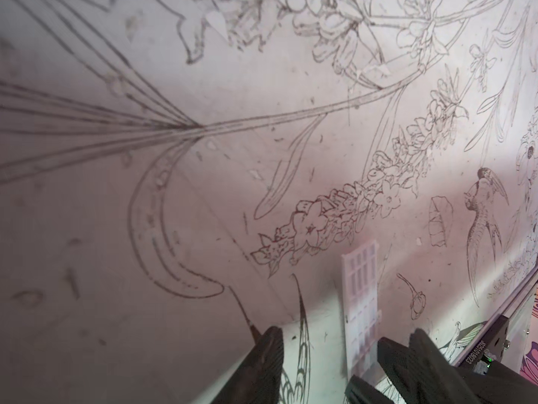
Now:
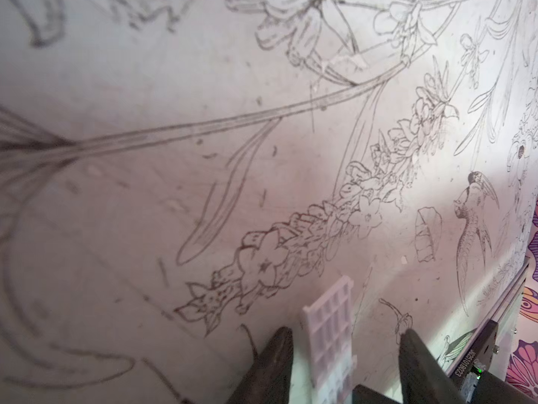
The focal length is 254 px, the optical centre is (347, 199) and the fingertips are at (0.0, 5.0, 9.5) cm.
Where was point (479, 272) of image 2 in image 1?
[489, 264]
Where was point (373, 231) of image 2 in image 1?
[393, 211]
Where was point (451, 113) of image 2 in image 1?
[462, 113]
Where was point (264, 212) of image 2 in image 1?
[312, 186]
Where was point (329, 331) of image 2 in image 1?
[359, 280]
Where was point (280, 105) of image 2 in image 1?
[326, 104]
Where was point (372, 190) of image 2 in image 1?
[393, 176]
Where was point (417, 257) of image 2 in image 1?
[430, 241]
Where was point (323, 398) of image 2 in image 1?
[354, 335]
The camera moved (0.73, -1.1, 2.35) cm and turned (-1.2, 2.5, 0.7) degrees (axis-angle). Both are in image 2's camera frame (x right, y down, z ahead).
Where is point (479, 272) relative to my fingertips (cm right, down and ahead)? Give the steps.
Match in image 1: (489, 264)
Lens distortion: small, but non-square pixels can throw off triangulation
Depth ~ 26.8 cm
Right of the camera ~ 14.0 cm
Down from the camera ~ 7.2 cm
Offset = (right, down, depth) - fingertips = (14.0, 7.2, 26.8) - (0.0, 5.0, 9.5) = (14.0, 2.2, 17.3) cm
Between the fingers? no
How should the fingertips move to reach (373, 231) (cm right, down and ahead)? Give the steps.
Match in image 1: (393, 211)
Lens distortion: small, but non-square pixels can throw off triangulation
Depth ~ 12.5 cm
Right of the camera = (x - centre x) * depth / focal length = (373 - 347) * 12.5 / 254 = 1.3 cm
Down from the camera = (y - centre y) * depth / focal length = (231 - 199) * 12.5 / 254 = 1.6 cm
Offset = (right, down, depth) - fingertips = (1.3, 1.6, 12.5) - (0.0, 5.0, 9.5) = (1.3, -3.4, 3.0) cm
Between the fingers? no
